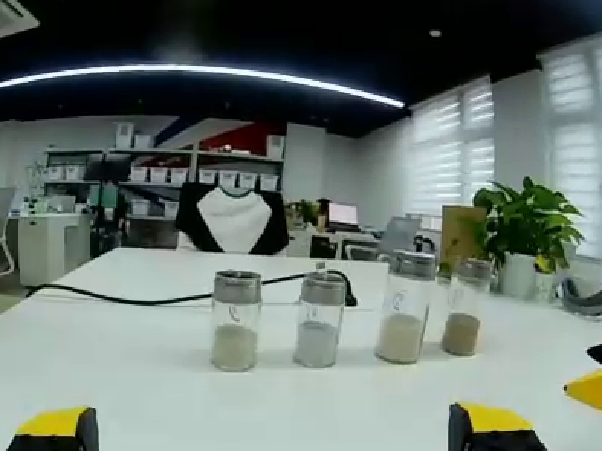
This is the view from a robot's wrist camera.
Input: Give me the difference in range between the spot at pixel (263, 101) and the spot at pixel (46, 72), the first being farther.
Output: ~2.15m.
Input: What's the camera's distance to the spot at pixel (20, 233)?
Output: ~2.16m.
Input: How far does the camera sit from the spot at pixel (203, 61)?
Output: ~3.43m.
